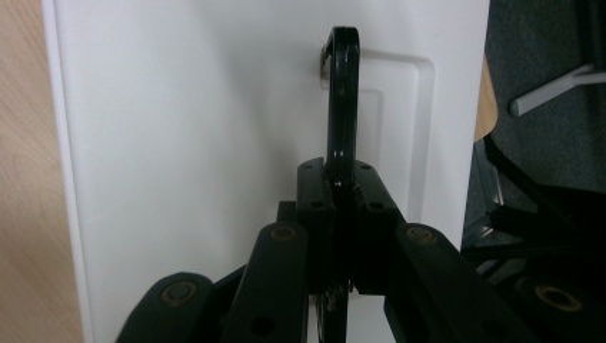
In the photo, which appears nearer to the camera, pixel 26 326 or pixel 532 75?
pixel 26 326

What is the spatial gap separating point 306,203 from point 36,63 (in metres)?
0.261

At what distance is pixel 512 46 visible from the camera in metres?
1.191

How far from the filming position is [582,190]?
3.302 feet

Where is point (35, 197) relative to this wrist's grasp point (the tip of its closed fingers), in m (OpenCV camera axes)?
(-0.216, 0.014, 0.126)

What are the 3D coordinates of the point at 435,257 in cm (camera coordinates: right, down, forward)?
(2.8, 1.8, 6.5)

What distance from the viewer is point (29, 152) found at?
234mm

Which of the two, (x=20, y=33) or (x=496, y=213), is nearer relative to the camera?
(x=20, y=33)

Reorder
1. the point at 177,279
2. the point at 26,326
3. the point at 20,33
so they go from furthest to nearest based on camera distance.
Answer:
the point at 26,326 → the point at 20,33 → the point at 177,279

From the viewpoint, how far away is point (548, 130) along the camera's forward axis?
1322mm

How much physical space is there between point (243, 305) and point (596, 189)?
2058 millimetres

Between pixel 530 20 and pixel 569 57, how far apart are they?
0.289 meters

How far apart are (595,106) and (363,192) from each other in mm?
1893

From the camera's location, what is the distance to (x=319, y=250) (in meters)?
0.079

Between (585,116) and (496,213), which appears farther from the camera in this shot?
(585,116)

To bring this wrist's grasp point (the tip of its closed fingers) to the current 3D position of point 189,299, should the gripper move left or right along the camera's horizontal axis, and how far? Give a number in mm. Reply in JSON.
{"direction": "left", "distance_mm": 30}

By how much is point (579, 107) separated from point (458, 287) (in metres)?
1.810

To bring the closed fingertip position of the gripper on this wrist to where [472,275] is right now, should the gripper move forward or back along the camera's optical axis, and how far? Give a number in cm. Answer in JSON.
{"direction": "back", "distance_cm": 5.3}

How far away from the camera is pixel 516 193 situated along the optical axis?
1.301 meters

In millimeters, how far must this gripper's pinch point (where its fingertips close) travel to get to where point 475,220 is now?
1397

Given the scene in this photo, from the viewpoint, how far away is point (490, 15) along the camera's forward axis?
113.0 centimetres

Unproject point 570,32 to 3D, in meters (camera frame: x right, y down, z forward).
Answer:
(1.124, -0.582, 1.294)

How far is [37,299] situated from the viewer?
24.8 centimetres

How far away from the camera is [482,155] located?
122.7cm

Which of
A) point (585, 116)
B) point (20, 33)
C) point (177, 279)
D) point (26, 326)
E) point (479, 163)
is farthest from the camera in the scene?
point (585, 116)

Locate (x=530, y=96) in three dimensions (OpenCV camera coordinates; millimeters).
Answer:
(902, -295, 1217)

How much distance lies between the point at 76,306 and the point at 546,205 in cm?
132.3
